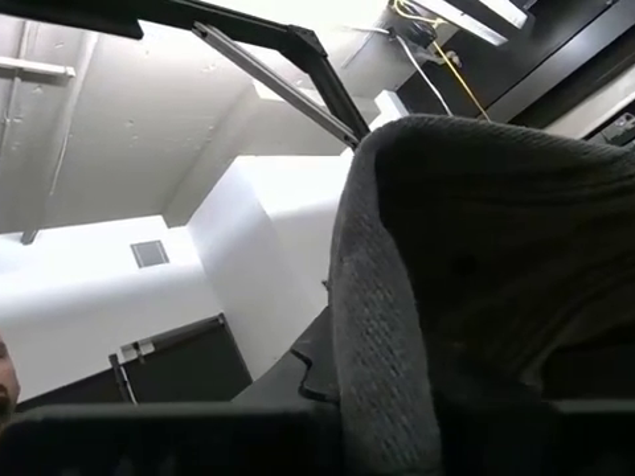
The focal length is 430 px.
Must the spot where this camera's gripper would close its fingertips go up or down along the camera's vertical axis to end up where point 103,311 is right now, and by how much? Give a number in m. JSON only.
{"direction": "down", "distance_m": 0.654}

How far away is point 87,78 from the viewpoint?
2839mm

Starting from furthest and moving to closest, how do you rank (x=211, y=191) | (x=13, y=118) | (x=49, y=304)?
(x=211, y=191)
(x=49, y=304)
(x=13, y=118)

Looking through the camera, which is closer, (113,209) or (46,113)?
(46,113)

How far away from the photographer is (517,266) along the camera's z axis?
0.141m

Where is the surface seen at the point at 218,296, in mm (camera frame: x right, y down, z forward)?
(-1047, 629, 4613)

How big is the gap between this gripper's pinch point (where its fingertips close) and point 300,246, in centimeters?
409.2

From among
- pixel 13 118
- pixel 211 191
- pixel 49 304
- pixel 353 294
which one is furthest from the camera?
pixel 211 191

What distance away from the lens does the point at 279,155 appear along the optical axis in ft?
16.008

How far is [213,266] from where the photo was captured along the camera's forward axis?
469.0cm

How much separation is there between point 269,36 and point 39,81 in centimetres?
251.4

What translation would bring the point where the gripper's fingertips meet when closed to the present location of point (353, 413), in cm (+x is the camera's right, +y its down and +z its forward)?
(-0.8, 0.7, -4.4)

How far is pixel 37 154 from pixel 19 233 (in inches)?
47.31

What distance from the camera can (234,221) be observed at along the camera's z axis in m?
4.496

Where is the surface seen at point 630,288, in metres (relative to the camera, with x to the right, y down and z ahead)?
(0.110, 0.018, 0.147)

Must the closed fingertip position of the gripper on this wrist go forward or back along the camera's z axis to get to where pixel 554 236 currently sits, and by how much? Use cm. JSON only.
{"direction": "forward", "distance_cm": 2.5}

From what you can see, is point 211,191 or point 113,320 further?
point 211,191

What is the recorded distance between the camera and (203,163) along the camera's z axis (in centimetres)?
435.9

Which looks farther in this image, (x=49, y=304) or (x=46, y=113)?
(x=49, y=304)

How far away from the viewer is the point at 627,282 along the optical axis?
146 millimetres

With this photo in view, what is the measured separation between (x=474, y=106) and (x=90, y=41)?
3646mm

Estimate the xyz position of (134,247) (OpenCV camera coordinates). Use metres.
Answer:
(-1.901, 0.103, 4.499)

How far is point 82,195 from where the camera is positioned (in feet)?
12.980

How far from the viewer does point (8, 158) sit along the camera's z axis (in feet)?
10.139

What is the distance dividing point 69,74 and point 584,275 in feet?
10.186

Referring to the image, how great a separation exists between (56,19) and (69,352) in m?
3.762

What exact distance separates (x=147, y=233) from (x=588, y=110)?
4734 millimetres
